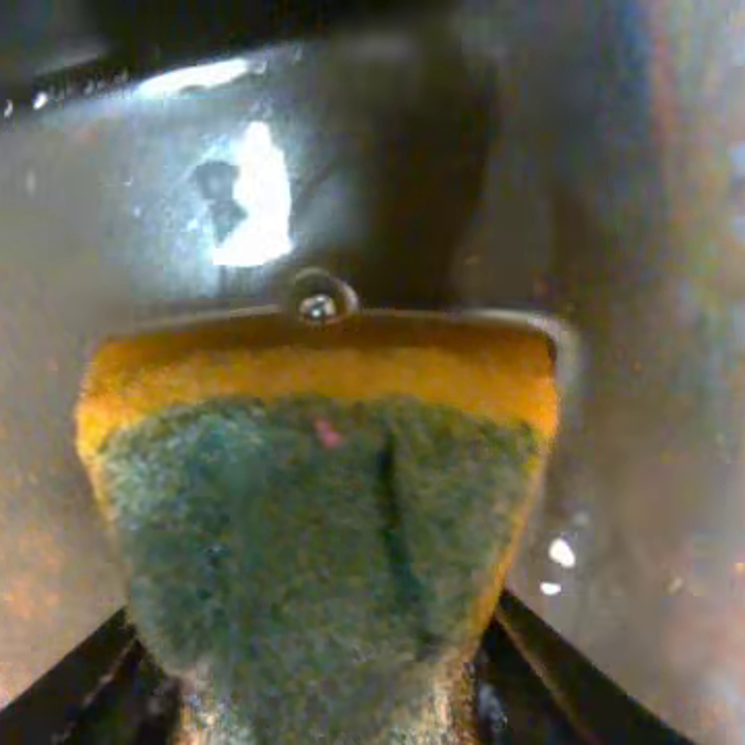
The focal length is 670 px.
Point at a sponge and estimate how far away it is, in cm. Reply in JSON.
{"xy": [313, 458], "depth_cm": 6.4}
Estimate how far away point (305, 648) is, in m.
0.069
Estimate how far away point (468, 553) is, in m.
0.067
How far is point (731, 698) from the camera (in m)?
0.106
